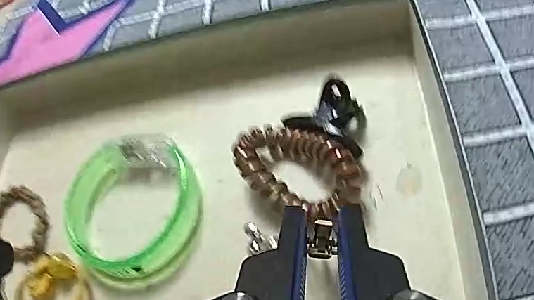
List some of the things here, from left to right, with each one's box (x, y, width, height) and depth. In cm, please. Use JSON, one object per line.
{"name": "green plastic ring", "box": [64, 136, 138, 149], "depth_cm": 21.4}
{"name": "brown braided hair tie", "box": [233, 126, 130, 93], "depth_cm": 19.2}
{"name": "black claw hair clip", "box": [283, 76, 84, 84], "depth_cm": 19.1}

